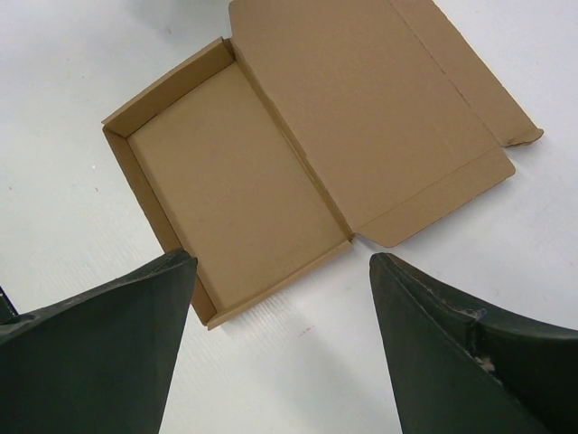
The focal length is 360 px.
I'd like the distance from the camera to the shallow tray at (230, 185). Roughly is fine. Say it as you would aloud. thirty-one centimetres
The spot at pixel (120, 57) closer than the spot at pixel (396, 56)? no
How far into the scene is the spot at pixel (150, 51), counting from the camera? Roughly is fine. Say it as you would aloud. thirty-four centimetres
